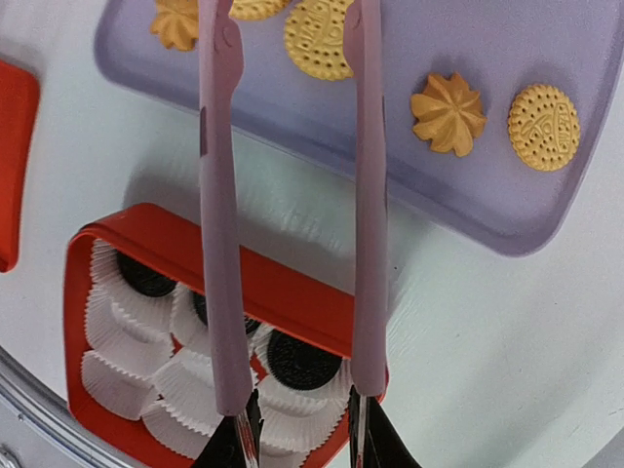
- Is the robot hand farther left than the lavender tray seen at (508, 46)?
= yes
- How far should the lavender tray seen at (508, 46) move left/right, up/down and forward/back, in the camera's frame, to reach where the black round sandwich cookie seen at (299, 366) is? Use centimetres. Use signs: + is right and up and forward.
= -11.6, -18.2, 4.4
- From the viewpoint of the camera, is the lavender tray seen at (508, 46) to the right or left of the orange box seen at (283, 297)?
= right
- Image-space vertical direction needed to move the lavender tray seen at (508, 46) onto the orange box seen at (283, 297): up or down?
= down
